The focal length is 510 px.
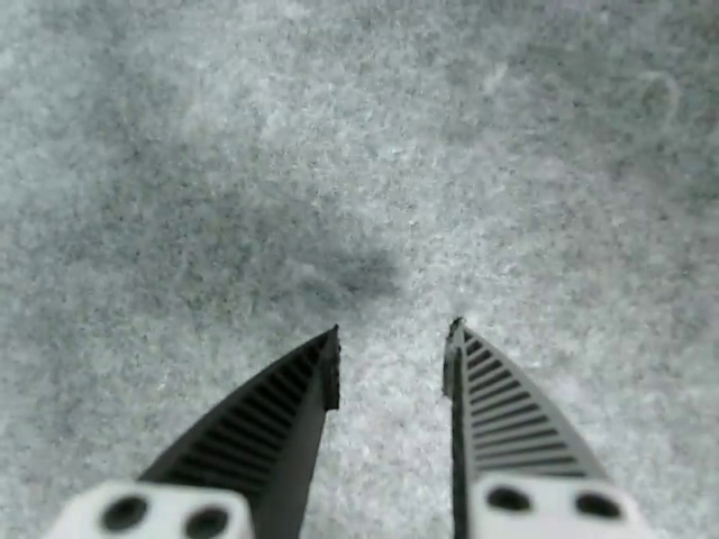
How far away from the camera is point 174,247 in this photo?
161 millimetres

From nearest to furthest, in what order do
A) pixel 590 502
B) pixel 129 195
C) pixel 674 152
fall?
1. pixel 590 502
2. pixel 674 152
3. pixel 129 195

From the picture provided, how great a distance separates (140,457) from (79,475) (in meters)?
0.03

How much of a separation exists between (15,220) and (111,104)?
52 mm

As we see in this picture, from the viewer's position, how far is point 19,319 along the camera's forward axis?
0.567 ft

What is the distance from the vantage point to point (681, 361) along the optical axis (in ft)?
0.47

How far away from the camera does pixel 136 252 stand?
0.16 metres

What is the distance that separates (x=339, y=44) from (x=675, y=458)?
0.15 meters

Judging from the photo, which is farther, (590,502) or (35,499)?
(35,499)

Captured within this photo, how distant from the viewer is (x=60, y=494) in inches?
6.94

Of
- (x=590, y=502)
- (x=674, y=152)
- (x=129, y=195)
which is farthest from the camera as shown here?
(x=129, y=195)

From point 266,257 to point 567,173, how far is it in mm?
90

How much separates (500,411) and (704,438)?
87 millimetres

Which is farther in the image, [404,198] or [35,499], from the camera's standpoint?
[35,499]

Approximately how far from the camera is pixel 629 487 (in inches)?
5.80

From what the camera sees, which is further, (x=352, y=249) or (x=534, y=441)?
(x=352, y=249)

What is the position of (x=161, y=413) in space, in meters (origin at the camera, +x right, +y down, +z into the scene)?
(-0.065, 0.047, 0.166)

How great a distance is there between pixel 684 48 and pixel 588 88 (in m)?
0.03

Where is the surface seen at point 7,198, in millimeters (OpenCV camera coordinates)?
(-118, -24, 169)

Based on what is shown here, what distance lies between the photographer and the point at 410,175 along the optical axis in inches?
5.78

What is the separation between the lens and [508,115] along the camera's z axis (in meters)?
0.14

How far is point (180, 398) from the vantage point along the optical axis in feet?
0.54

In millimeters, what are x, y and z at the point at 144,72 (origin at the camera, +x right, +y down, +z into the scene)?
(-67, -61, 158)
